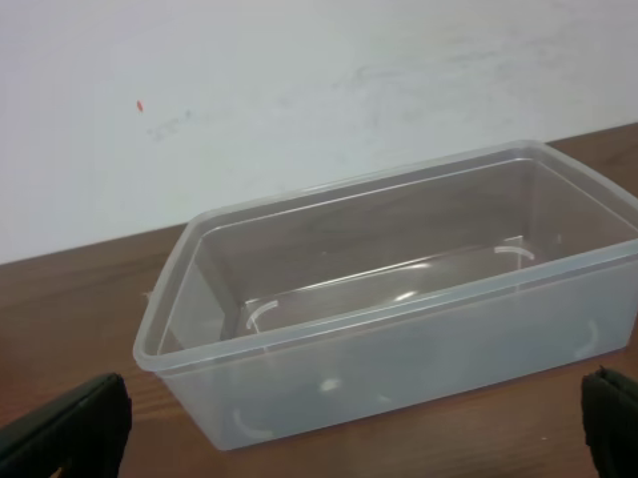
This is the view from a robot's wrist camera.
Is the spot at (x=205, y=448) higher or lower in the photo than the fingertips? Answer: The spot at (x=205, y=448) is lower in the photo.
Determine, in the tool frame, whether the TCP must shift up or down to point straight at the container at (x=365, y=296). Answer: The gripper should go down.
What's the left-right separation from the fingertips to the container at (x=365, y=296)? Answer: 7mm left, approximately.
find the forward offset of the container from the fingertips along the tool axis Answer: 268mm ahead.
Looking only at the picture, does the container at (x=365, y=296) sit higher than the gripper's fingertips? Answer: Yes.
